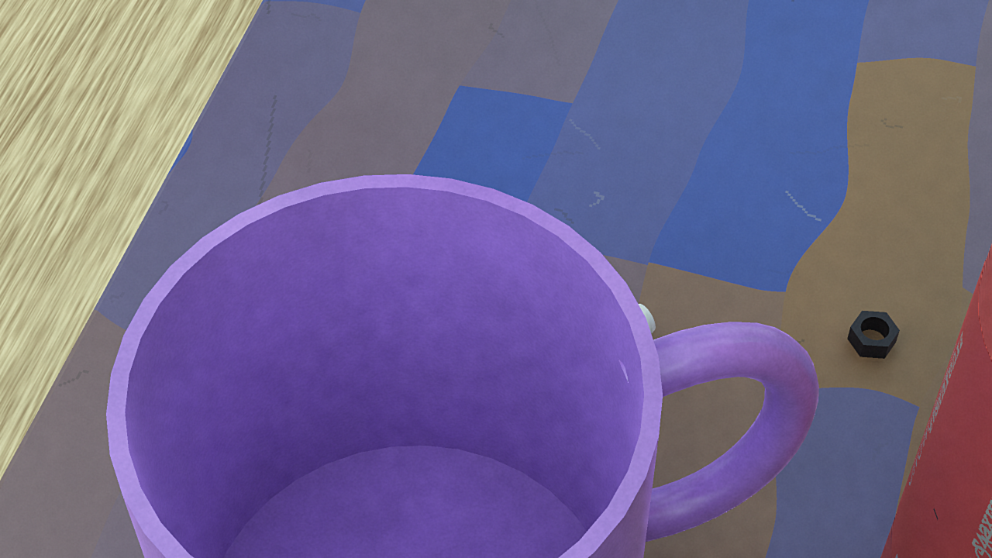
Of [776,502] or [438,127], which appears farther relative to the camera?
[438,127]

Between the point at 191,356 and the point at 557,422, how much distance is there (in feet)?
0.252

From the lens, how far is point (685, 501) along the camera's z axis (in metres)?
0.344

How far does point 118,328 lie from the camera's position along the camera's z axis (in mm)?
403

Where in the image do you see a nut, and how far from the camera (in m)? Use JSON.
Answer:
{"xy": [876, 325], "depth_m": 0.399}

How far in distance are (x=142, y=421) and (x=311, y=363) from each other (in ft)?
0.183

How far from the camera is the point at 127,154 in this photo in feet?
4.572

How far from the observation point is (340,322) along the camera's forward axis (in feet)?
1.111

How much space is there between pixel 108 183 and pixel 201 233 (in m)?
0.986

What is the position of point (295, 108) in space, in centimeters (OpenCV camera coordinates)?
(-5.1, -4.4, 44.4)

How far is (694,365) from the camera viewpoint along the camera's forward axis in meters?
0.300

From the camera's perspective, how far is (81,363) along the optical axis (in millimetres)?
397

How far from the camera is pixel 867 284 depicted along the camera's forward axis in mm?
409

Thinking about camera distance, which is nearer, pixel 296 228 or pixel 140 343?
pixel 140 343

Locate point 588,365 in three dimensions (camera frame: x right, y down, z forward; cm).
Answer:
(1.7, 1.6, 32.0)

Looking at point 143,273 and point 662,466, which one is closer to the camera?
point 662,466

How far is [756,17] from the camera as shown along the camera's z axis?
0.463 meters

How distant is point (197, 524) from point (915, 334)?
170 millimetres
